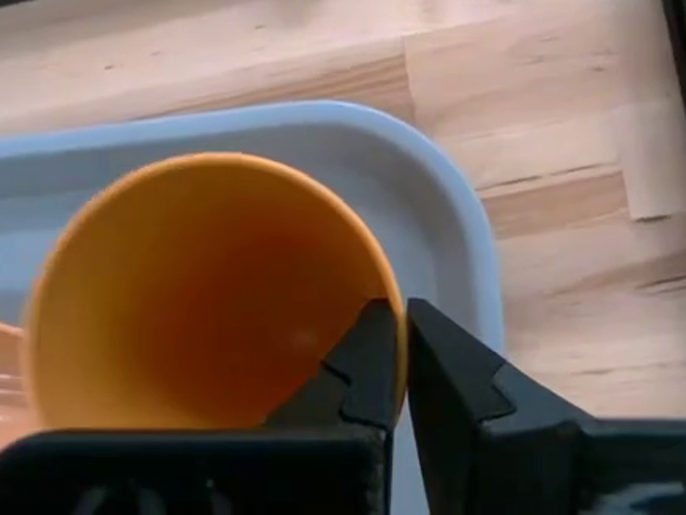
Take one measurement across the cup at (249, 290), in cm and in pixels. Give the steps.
Real size ≈ 7.3 cm
Opposite edges: (35, 290), (397, 290)
Size in pixels = 397 - 35 = 362 px
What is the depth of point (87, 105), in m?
0.246
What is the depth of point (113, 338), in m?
0.121
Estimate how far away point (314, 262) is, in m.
0.148
